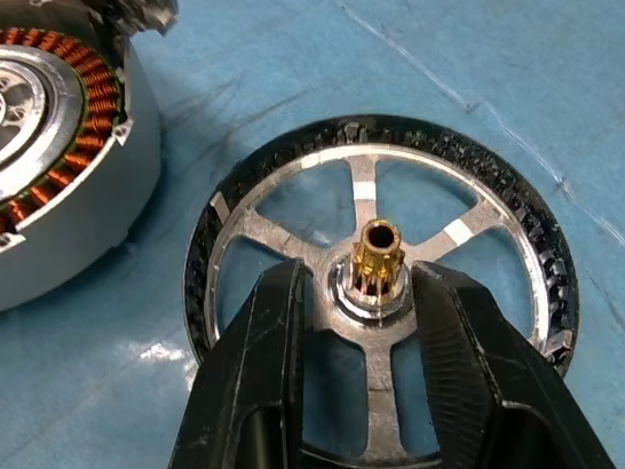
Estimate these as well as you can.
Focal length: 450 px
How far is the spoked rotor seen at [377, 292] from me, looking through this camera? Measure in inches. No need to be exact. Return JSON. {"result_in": 4}
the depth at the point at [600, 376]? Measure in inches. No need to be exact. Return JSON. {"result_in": 4}
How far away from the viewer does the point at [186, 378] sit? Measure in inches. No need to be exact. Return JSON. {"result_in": 4}
